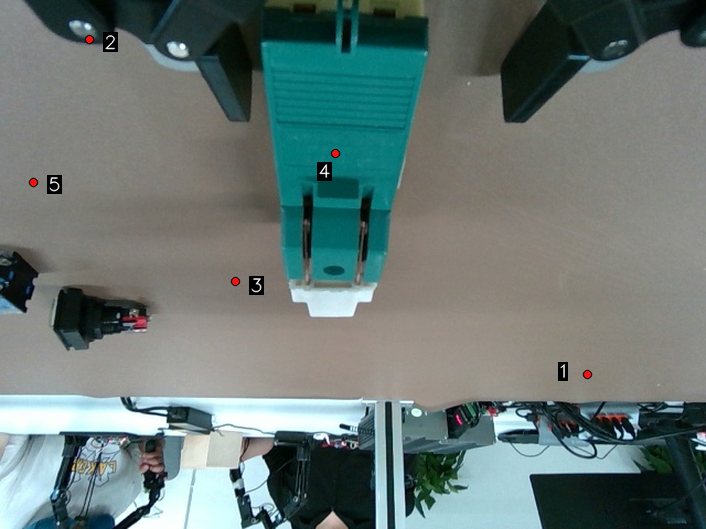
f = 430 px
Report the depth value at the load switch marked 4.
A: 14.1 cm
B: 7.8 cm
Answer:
A
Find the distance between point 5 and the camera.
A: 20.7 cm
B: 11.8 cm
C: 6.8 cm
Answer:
A
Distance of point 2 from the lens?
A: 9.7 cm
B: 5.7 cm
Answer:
A
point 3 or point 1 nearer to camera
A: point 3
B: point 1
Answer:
A
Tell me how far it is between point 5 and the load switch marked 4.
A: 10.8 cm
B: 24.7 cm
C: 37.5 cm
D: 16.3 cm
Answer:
D
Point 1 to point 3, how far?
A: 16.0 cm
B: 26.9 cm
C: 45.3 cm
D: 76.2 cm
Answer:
C
